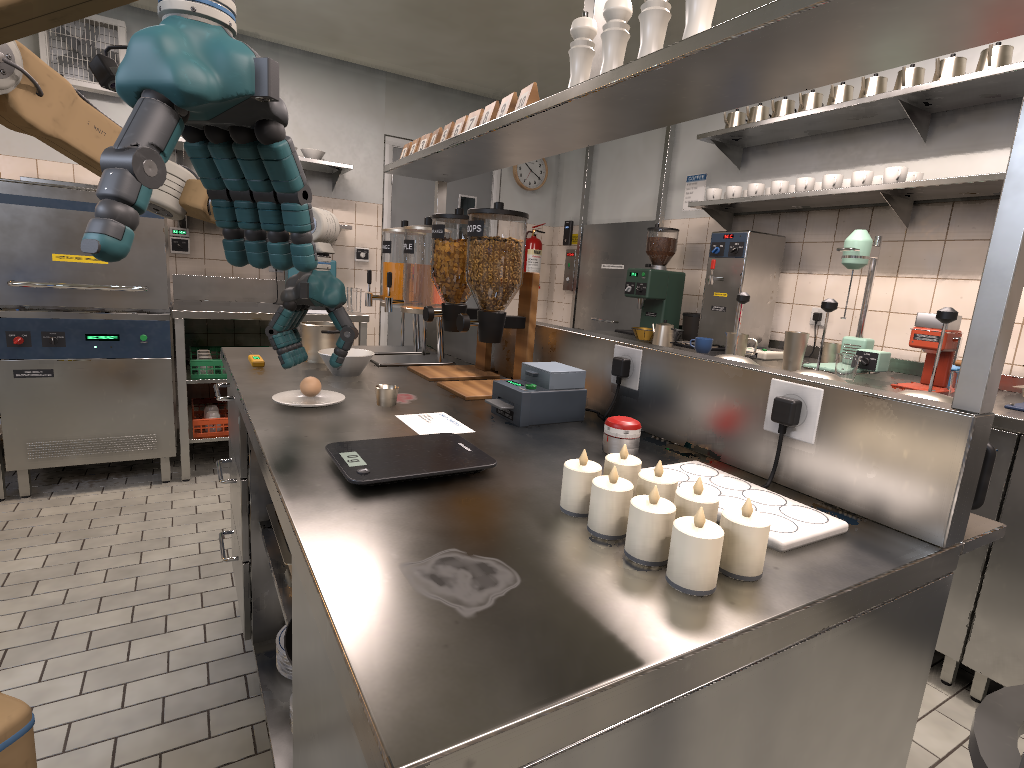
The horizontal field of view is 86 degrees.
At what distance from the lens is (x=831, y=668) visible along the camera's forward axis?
0.58 metres

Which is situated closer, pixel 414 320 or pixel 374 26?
pixel 414 320

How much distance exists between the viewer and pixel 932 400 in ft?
2.35

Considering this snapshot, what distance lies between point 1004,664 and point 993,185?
1553 mm

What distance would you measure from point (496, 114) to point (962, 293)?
6.640ft

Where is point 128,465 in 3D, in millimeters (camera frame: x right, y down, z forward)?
(-2131, 453, 3067)

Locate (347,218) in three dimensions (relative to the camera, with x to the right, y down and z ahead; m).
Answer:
(-1.108, -1.115, 3.719)

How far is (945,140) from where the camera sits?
220.7cm

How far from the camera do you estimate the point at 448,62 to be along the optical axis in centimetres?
341.9

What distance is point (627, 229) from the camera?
3.75 metres

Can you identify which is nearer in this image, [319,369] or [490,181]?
[319,369]

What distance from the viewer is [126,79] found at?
0.44 m

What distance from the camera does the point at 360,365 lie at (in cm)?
143.0

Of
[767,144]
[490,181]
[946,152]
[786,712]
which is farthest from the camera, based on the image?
[490,181]

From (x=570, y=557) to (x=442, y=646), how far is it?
194mm

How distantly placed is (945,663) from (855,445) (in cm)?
159.4

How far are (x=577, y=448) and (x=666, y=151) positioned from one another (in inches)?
118.49

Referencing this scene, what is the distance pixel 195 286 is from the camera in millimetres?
3345

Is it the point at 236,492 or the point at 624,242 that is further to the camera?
the point at 624,242

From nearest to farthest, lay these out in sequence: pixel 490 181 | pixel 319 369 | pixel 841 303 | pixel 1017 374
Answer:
pixel 319 369 < pixel 1017 374 < pixel 841 303 < pixel 490 181

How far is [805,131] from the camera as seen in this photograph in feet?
8.56

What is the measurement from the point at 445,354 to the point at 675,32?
2.16m

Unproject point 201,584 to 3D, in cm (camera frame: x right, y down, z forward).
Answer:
(-113.6, 73.3, 201.9)
